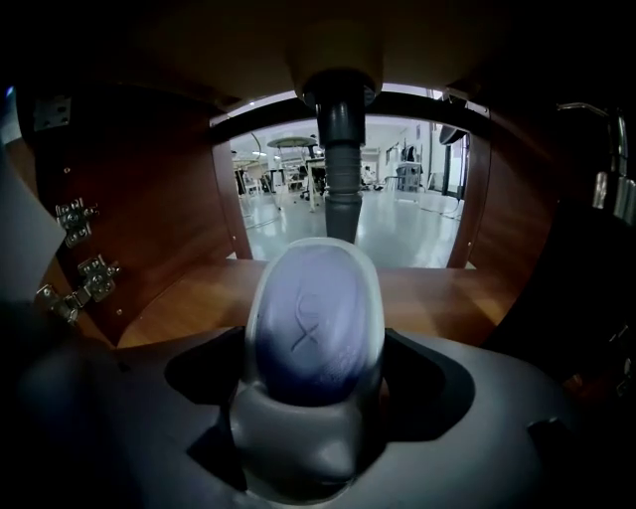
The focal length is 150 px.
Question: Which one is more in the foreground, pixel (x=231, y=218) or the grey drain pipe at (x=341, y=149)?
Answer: grey drain pipe at (x=341, y=149)

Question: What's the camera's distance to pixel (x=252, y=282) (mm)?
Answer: 205

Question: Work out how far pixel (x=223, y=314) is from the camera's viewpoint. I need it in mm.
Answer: 152

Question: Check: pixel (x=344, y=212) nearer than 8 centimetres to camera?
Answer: nope

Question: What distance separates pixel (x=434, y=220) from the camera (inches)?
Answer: 40.2

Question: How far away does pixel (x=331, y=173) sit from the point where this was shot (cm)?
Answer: 11.5

